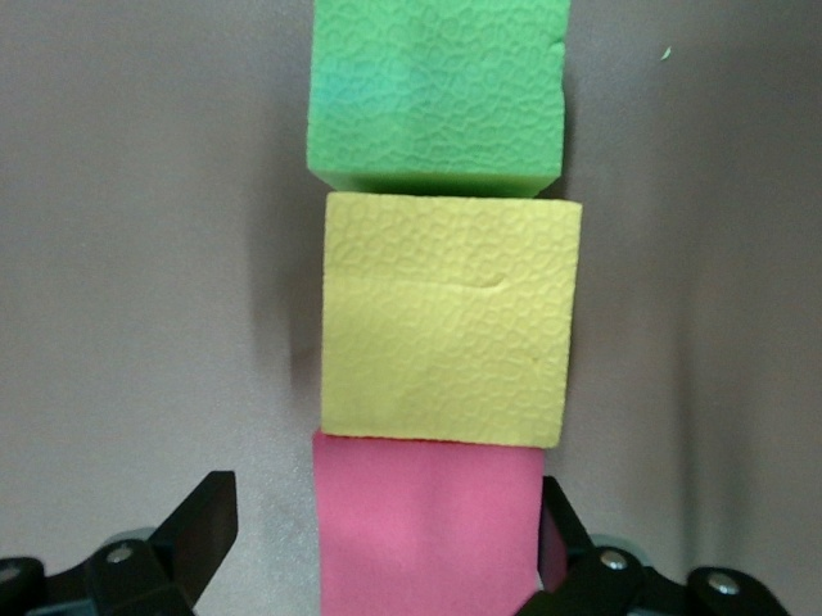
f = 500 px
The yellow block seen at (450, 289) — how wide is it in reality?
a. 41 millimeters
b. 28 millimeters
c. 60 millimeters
c.
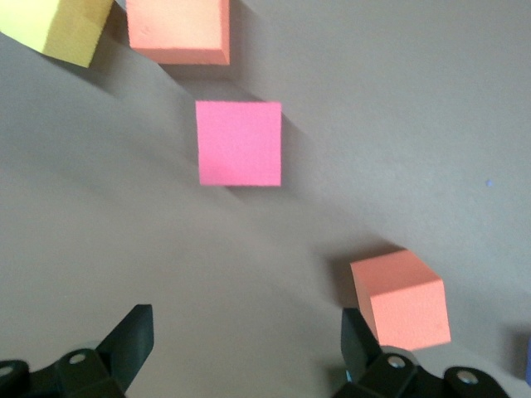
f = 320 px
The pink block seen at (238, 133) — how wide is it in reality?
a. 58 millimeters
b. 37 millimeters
a.
